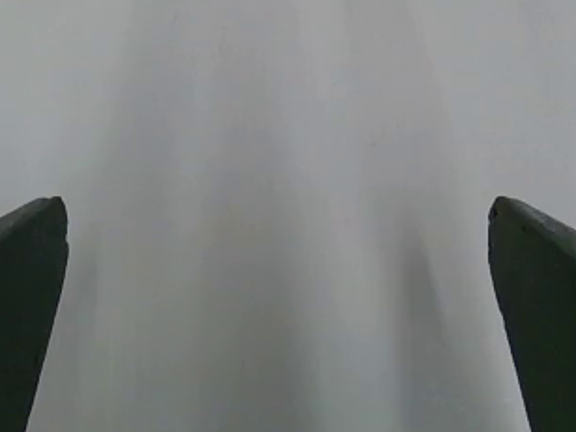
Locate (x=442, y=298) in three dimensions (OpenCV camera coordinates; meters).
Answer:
(0.042, 0.022, 0.206)

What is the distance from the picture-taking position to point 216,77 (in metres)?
0.236

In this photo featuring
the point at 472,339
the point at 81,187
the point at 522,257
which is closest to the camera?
the point at 522,257

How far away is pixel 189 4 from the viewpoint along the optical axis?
24.7 cm

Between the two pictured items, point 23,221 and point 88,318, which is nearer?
point 23,221

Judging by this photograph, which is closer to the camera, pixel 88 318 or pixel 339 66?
pixel 88 318

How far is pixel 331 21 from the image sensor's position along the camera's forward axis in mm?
242

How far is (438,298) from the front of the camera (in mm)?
206

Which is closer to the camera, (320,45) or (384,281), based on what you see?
(384,281)

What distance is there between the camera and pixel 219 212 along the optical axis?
0.718 feet

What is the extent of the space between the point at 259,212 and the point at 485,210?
66mm

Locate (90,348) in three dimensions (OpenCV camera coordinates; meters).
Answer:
(-0.054, 0.036, 0.206)

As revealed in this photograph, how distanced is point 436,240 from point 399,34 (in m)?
0.072

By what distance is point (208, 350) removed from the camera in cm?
20.4

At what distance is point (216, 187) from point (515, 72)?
0.102 meters

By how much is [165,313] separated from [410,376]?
2.72 inches

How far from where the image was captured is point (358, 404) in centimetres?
19.7

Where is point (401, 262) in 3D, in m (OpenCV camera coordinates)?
(0.032, 0.013, 0.210)

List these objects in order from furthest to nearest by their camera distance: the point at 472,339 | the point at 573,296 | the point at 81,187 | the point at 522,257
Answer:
1. the point at 81,187
2. the point at 472,339
3. the point at 522,257
4. the point at 573,296

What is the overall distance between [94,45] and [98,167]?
0.047m

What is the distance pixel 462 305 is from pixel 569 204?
0.045 m

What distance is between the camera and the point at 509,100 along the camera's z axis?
22.7 centimetres

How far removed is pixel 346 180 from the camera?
8.67 inches
